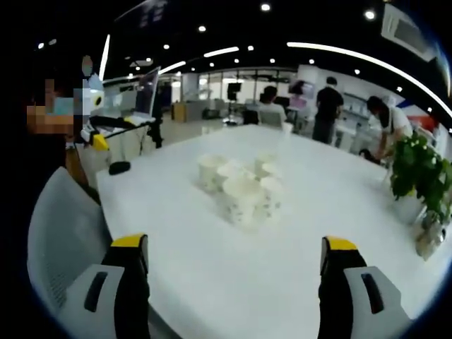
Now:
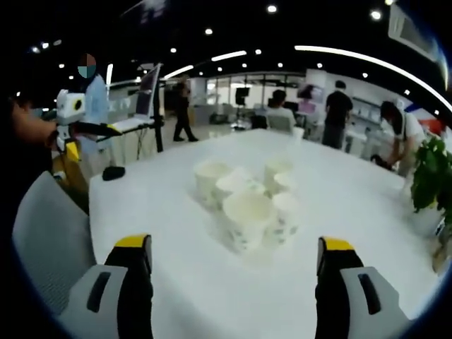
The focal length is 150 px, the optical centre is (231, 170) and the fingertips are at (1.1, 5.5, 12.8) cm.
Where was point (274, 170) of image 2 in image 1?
[262, 160]
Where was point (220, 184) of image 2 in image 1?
[220, 171]
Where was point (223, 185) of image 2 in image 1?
[222, 172]
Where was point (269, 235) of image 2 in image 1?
[258, 210]
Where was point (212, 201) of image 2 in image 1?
[213, 186]
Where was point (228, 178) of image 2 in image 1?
[225, 167]
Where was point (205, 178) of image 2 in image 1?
[206, 167]
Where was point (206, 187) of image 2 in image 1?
[207, 175]
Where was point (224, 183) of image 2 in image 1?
[223, 170]
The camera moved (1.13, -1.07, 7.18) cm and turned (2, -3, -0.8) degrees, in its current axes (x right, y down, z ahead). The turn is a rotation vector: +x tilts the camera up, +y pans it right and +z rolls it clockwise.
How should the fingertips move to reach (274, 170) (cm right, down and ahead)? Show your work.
In image 1: (262, 160)
Lens distortion: small
Corrected for the turn = (262, 160) rotated by (-2, 3, 0.8) degrees = (270, 166)
Shift in x = 270 - 274 = -4 px, too small to triangulate
Depth: about 31.8 cm
Right of the camera = (x - centre x) * depth / focal length = (274 - 231) * 31.8 / 150 = 9.1 cm
Down from the camera = (y - centre y) * depth / focal length = (170 - 170) * 31.8 / 150 = 0.0 cm
From the fingertips = (right, down, depth) - fingertips = (9.1, 0.0, 31.8) - (1.1, 5.5, 12.8) = (8.0, -5.5, 19.0) cm
Between the fingers? no
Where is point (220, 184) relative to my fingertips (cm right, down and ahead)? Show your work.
In image 1: (220, 171)
Lens distortion: small
Corrected for the turn = (220, 171) rotated by (-2, 3, 0.8) degrees = (228, 176)
Shift in x = 228 - 220 = 8 px, too small to triangulate
Depth: about 26.7 cm
Right of the camera = (x - centre x) * depth / focal length = (220 - 231) * 26.7 / 150 = -2.0 cm
Down from the camera = (y - centre y) * depth / focal length = (184 - 170) * 26.7 / 150 = 2.5 cm
From the fingertips = (right, down, depth) - fingertips = (-2.0, 2.5, 26.7) - (1.1, 5.5, 12.8) = (-3.1, -3.0, 13.9) cm
Between the fingers? no
